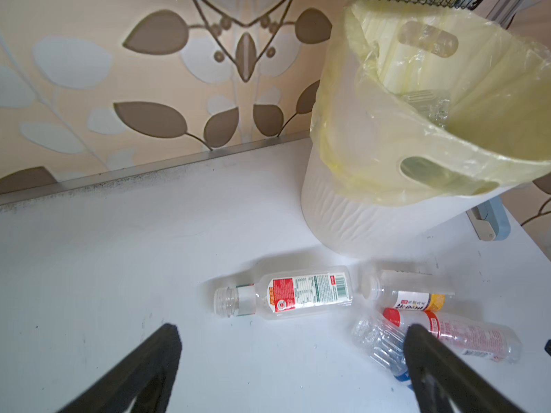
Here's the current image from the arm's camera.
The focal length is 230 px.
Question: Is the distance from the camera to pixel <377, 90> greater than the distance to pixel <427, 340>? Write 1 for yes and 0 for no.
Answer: 1

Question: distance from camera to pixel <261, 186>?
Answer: 48.0 centimetres

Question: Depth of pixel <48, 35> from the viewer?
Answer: 29.0 centimetres

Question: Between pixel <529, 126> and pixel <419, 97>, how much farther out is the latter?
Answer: 11.8 centimetres

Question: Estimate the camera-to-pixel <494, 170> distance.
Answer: 16.9 centimetres

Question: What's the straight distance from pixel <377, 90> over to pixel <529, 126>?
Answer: 23.7 centimetres

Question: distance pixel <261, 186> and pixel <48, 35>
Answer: 33.8 centimetres

